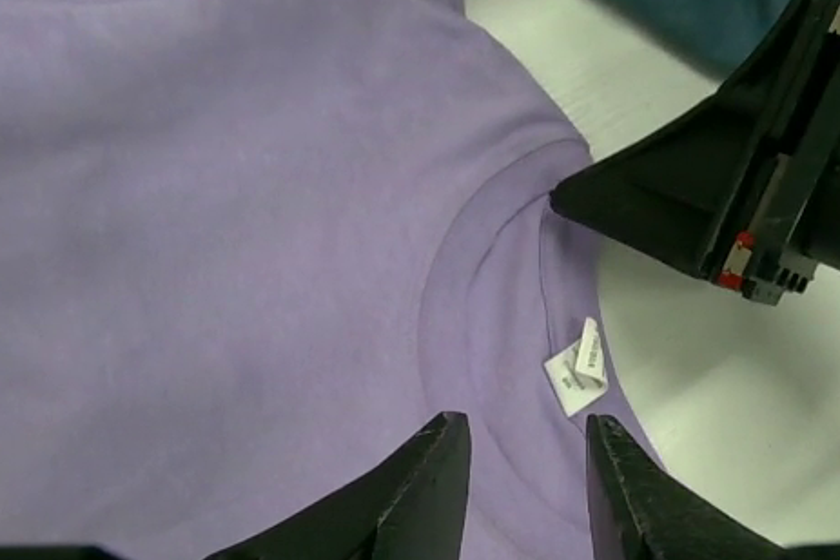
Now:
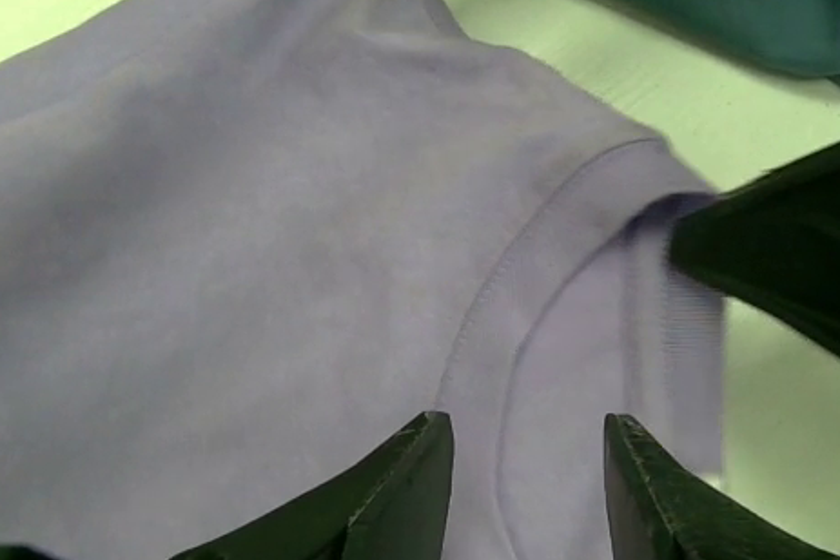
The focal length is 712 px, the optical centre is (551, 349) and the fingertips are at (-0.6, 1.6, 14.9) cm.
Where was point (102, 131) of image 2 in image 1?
[201, 20]
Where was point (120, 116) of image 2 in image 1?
[221, 10]
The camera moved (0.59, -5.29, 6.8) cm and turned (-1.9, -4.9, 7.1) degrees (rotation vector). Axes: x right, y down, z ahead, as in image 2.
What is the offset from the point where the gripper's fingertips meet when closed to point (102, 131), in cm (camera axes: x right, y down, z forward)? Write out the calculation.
Match in image 1: (201, 20)
Lens distortion: small
Corrected for the turn = (201, 20) rotated by (1.9, 4.9, -7.1) degrees = (231, 46)
Parallax in x = 231 − 102 = 129 px
Pixels from centre = 231 − 551 = -320 px
Depth = (focal length × move right − pixels from centre × move ahead) ÷ parallax = (712 × 0.59 − (-320) × 6.8) ÷ 129 = (420.08 − (-2176)) ÷ 129 = 2596.08 ÷ 129 = 20.1 cm
Right of the camera ≈ -12.8 cm
Down from the camera ≈ -6.3 cm
From the fingertips = (right, down, depth) − fingertips = (-12.8, -6.3, 20.1) − (-0.6, 1.6, 14.9) = (-12.2, -7.9, 5.2) cm
Between the fingers? no
